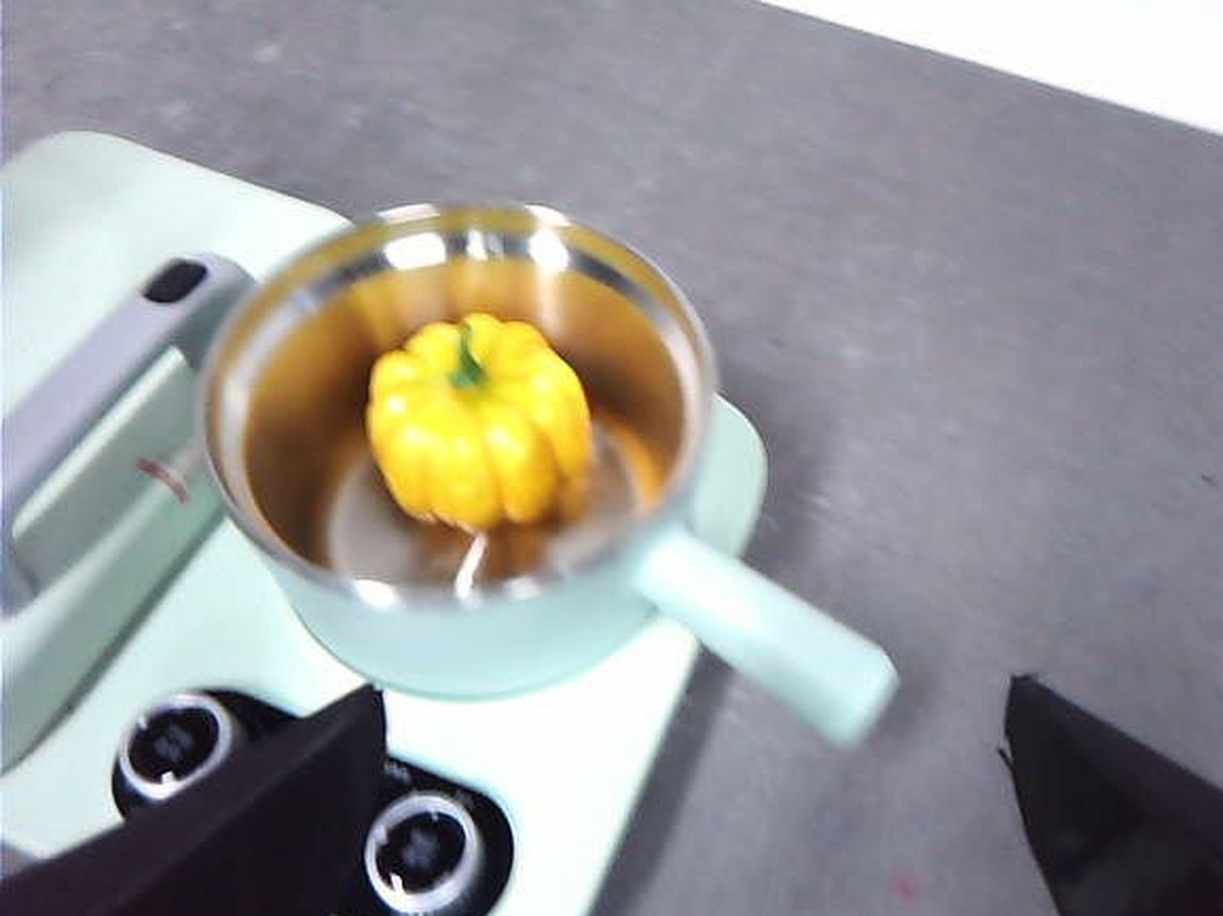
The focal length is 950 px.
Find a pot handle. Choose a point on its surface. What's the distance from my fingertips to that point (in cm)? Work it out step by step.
Where the fingertips would meet: at (701, 712), depth ≈ 12.3 cm
Pot handle: at (807, 656), depth ≈ 27.9 cm
Forward = object depth - fingertip depth = 27.9 - 12.3 = 15.6 cm
Right of the fingertips ≈ 3.2 cm
Down from the fingertips ≈ 2.1 cm
Straight-line distance = sqrt(forward^2 + right^2 + down^2) = sqrt(15.6^2 + 3.2^2 + 2.1^2) = 16.1 cm
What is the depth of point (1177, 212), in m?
0.589
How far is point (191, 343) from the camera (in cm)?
33.5
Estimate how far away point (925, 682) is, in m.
0.408
